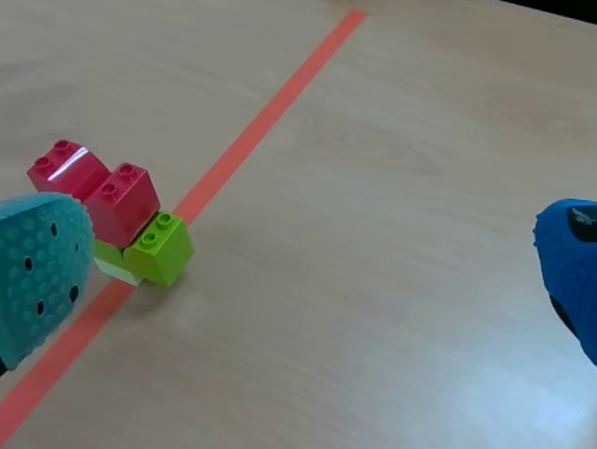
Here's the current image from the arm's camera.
Q1. What's the 3D distance the spot at (498, 52) to the spot at (526, 17)?
A1. roughly 8.1 centimetres

Q2. The spot at (18, 258) from the spot at (580, 322), distance?
A2. roughly 10.3 centimetres

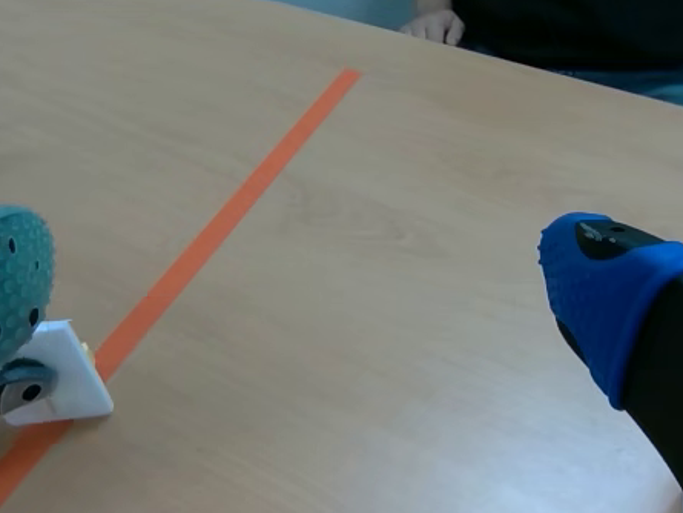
Q3. What's the 3D distance the spot at (94, 384) to the spot at (370, 349)?
A3. roughly 16.5 centimetres

Q4. The spot at (111, 234) from the spot at (519, 372), distance?
A4. roughly 30.9 centimetres

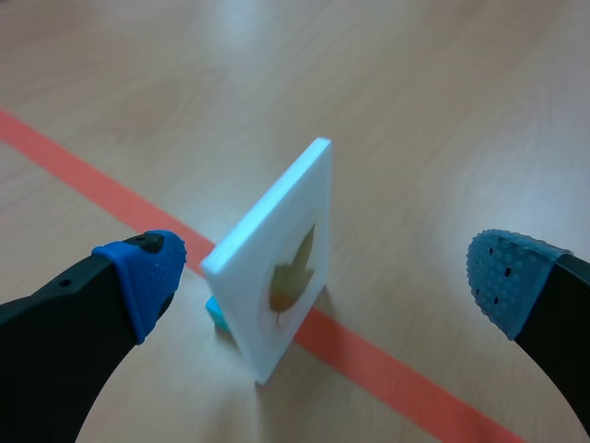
Q5. What's the 3D distance the spot at (572, 388) to the spot at (218, 301)?
A5. roughly 8.3 centimetres

Q6. The spot at (194, 138) from the spot at (478, 413), distance?
A6. roughly 23.4 centimetres

